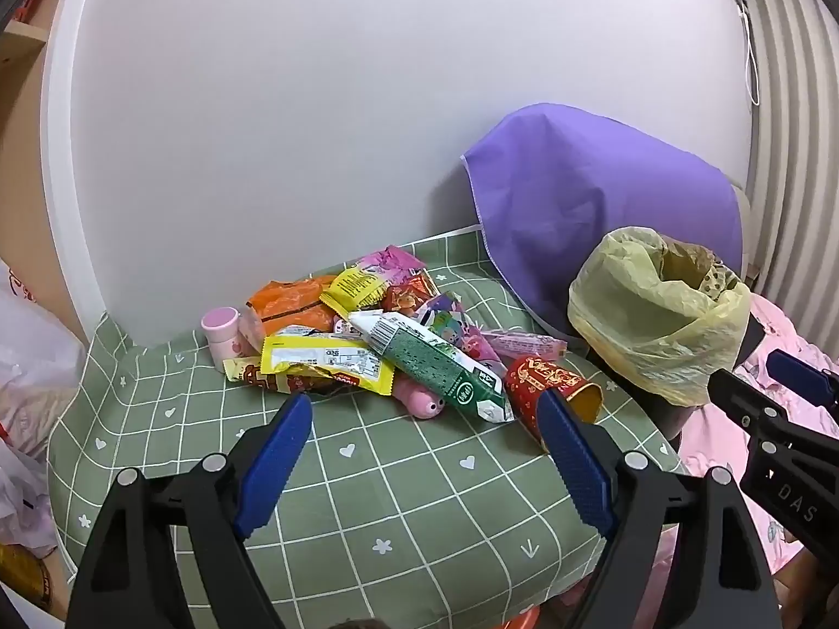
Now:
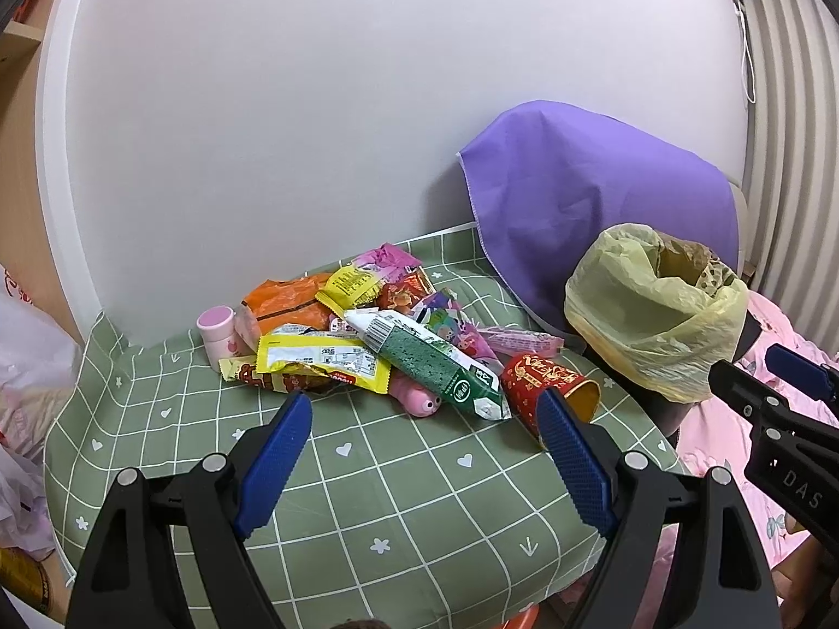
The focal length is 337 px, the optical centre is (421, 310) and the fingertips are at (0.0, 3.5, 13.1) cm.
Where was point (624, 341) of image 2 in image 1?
[626, 344]
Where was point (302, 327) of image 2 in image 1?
[307, 328]
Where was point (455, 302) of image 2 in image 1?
[459, 305]
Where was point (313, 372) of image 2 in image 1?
[317, 373]
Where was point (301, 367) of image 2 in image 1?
[305, 368]
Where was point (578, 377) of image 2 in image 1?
[580, 380]
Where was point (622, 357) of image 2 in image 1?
[625, 360]
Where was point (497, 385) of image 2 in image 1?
[500, 388]
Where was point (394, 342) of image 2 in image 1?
[398, 344]
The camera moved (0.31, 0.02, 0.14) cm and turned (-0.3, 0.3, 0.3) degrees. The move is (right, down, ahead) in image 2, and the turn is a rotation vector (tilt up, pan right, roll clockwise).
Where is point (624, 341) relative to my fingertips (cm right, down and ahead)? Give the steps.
In image 1: (626, 344)
Lens distortion: too large to triangulate
Depth by eye: about 29.2 cm
Right of the camera: about 20.3 cm
Down from the camera: about 3.1 cm
From the fingertips = (right, down, depth) - fingertips = (20.3, 3.1, 29.2) - (0.0, 3.5, 13.1) = (20.3, -0.4, 16.1) cm
Between the fingers? no
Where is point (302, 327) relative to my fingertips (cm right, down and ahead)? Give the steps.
In image 1: (307, 328)
Lens distortion: small
With the camera's turn undone = (307, 328) rotated by (0.3, -0.3, -0.3) degrees = (305, 327)
Disparity in x = 305 - 302 = 3 px, too small to triangulate
Depth by eye: about 30.5 cm
Right of the camera: about -11.2 cm
Down from the camera: about 1.6 cm
From the fingertips = (right, down, depth) - fingertips = (-11.2, 1.6, 30.5) - (0.0, 3.5, 13.1) = (-11.2, -1.9, 17.4) cm
Between the fingers? no
